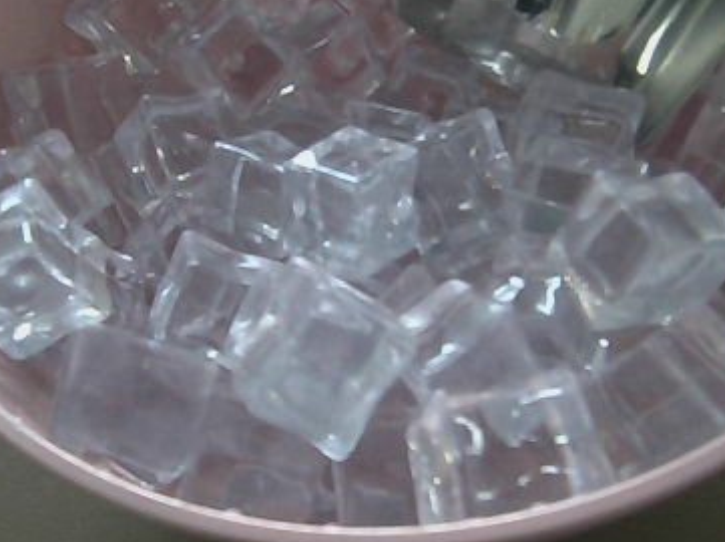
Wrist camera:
Q1. Depth reading at pixel (x=563, y=11)?
A1. roughly 18.1 centimeters

Q2. Check whether the distance from the camera to pixel (x=657, y=300) is below 40 centimeters. True or false?
A2. true

Q3. Could you tell me how far apart pixel (x=454, y=280) and pixel (x=1, y=498) really are?
A3. roughly 13.3 centimeters

